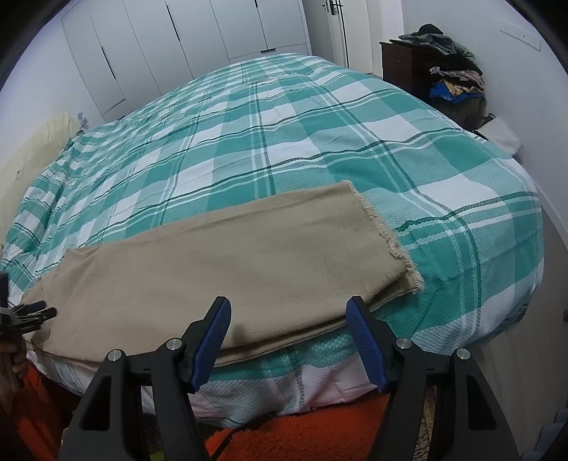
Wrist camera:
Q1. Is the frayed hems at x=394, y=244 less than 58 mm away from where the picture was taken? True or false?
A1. False.

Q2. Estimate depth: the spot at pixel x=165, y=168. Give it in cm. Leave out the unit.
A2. 38

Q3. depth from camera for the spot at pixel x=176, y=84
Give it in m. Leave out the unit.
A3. 1.54

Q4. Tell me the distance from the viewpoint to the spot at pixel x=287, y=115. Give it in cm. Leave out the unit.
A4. 39

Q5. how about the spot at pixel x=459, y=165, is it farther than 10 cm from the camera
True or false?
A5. True.

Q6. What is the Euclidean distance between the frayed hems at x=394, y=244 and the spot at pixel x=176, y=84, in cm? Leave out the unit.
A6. 243

